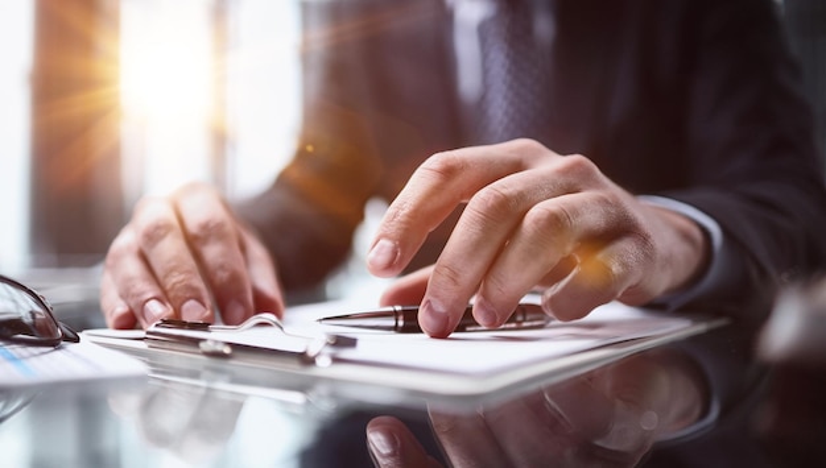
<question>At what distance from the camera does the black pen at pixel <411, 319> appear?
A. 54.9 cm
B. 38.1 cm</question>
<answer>A</answer>
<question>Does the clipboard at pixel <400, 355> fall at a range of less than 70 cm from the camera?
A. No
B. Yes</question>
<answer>B</answer>
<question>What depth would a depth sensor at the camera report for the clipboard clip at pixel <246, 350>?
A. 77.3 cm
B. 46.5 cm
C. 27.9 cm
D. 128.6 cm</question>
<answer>B</answer>
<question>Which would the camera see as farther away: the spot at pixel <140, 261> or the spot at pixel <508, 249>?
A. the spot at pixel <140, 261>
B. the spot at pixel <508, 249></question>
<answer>A</answer>
